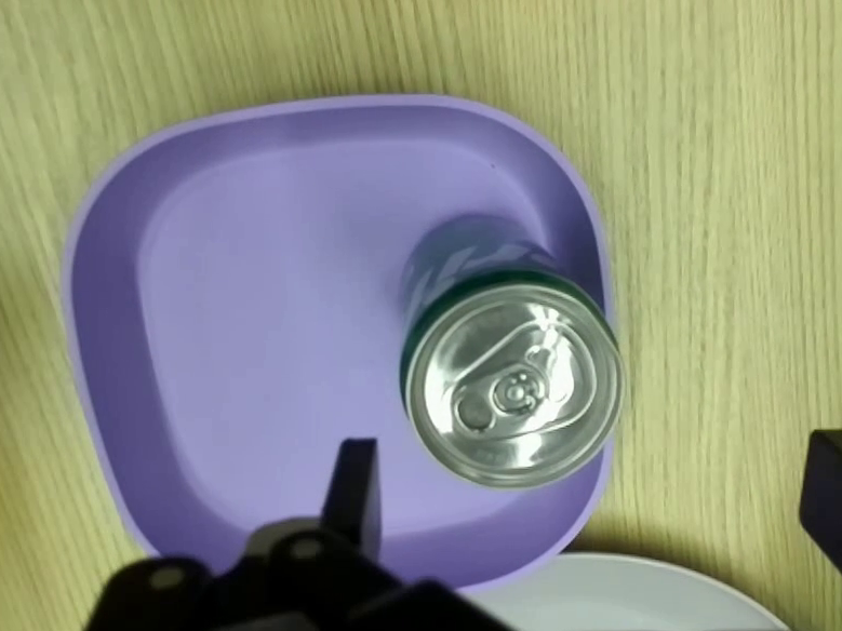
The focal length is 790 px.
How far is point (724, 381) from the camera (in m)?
0.311
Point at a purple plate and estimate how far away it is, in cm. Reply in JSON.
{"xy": [256, 216], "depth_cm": 28.2}
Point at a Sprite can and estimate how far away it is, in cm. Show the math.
Location: (510, 371)
Edge pixels: (403, 351), (617, 351)
Span in the image = 617 - 403 = 214 px
Real span ~ 5.2 cm
Distance = focal length * real span / span in the image = 790 * 5.2 / 214 = 19.2 cm
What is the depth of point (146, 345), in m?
0.293
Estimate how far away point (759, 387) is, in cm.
31.2
